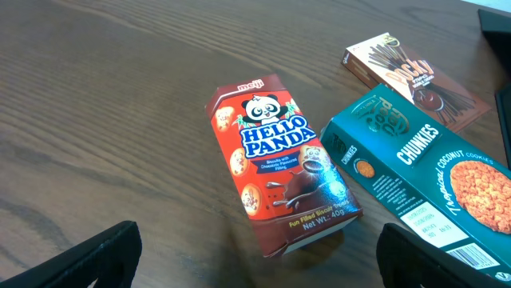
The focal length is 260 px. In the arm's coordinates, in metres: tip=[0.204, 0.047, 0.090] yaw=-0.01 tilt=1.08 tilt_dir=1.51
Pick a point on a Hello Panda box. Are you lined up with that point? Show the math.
Hello Panda box: at (299, 201)
Going straight down, the gripper lands at: (240, 279)
Offset right in the image ≈ 0.035 m
Offset up in the image ≈ 0.041 m
Image right, in the arm's axes = (cos(yaw), sin(yaw)) = (cos(-0.01), sin(-0.01)) = (1.000, -0.010)
Image up, in the arm's axes = (-sin(yaw), cos(yaw)) = (0.010, 1.000)
Move = offset right × image right + offset up × image up = 0.035 × (1.000, -0.010) + 0.041 × (0.010, 1.000) = (0.035, 0.041) m
Goal = tip + move = (0.204, 0.047) + (0.035, 0.041) = (0.239, 0.088) m
Length of the move = √(0.035² + 0.041²) = 0.054 m
Lined up (within 0.02 m)? 0.054 ≥ 0.02, so no
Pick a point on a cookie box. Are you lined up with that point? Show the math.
Cookie box: at (433, 179)
Going straight down, the gripper lands at: (240, 279)
Offset right in the image ≈ 0.137 m
Offset up in the image ≈ 0.062 m
Image right, in the arm's axes = (cos(yaw), sin(yaw)) = (cos(-0.01), sin(-0.01)) = (1.000, -0.010)
Image up, in the arm's axes = (-sin(yaw), cos(yaw)) = (0.010, 1.000)
Move = offset right × image right + offset up × image up = 0.137 × (1.000, -0.010) + 0.062 × (0.010, 1.000) = (0.138, 0.061) m
Goal = tip + move = (0.204, 0.047) + (0.138, 0.061) = (0.342, 0.108) m
Length of the move = √(0.138² + 0.061²) = 0.151 m
Lined up (within 0.02 m)? 0.151 ≥ 0.02, so no
